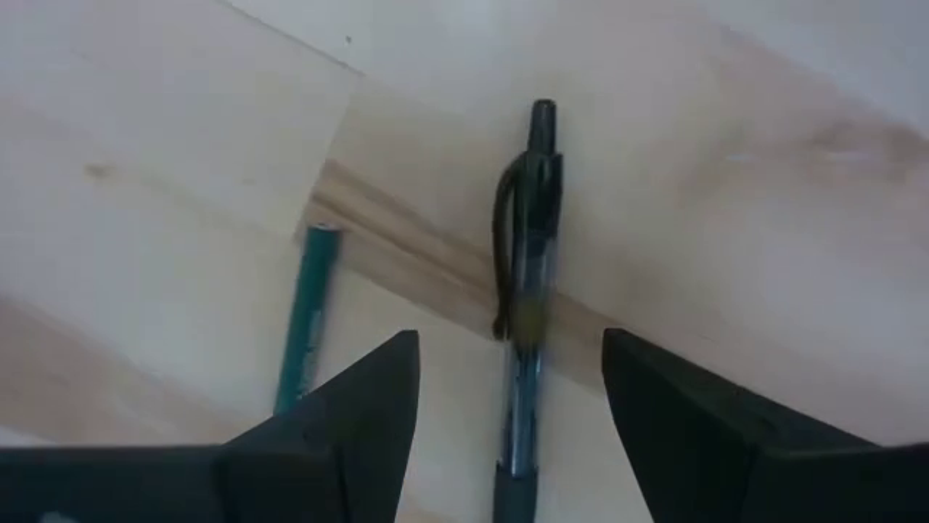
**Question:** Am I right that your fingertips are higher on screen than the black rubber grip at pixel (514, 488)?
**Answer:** Yes.

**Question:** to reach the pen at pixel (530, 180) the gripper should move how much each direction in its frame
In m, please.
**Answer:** About 0.00 m to the right, 0.04 m up and 0.01 m forward.

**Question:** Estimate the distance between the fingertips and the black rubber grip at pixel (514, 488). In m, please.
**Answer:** I estimate 0.04 m.

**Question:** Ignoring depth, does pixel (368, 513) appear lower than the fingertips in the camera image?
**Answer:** Yes.

